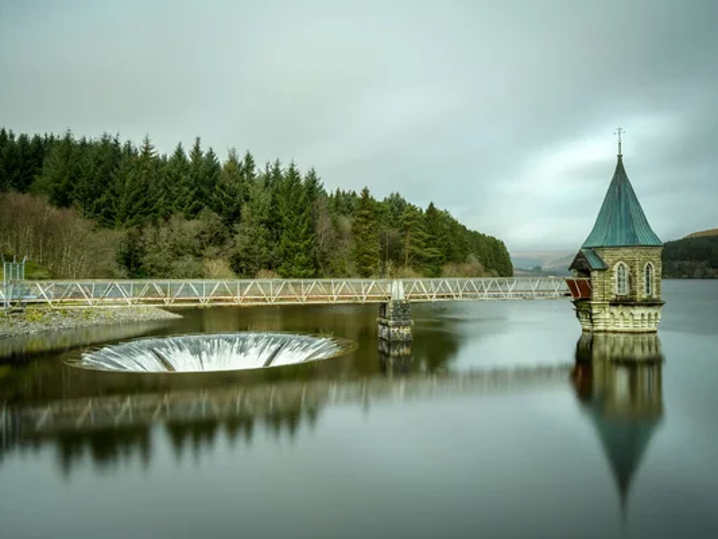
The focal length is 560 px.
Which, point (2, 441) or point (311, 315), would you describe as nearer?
point (2, 441)

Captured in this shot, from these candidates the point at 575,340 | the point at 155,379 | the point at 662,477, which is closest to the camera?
the point at 662,477

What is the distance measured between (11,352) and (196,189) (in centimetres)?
3538

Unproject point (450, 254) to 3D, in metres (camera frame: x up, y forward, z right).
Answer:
(2.19, 78.85, 12.98)

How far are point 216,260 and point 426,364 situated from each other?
33.6 metres

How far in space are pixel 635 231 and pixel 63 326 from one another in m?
37.7

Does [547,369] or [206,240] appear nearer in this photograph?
[547,369]

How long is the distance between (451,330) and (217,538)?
105 feet

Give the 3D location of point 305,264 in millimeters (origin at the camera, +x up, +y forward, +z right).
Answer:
(486, 58176, -5571)

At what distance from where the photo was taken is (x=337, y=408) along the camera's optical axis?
767 inches

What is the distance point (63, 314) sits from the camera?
40.3m

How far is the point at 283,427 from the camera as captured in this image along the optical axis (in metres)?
17.3

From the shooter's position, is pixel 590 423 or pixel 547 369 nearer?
pixel 590 423

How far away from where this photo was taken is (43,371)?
2448 centimetres

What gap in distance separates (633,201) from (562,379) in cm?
1642

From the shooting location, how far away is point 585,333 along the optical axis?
36.7 meters

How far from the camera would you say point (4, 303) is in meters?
28.0

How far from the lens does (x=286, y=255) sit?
58.6 meters

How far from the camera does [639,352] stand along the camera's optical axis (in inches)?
1194

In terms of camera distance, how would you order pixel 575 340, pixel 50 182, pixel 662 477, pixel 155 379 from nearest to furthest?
pixel 662 477 → pixel 155 379 → pixel 575 340 → pixel 50 182

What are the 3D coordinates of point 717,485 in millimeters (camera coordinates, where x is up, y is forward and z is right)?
(-5146, 13118, 8530)

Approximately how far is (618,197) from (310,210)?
36.5m

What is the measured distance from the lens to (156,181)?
2473 inches
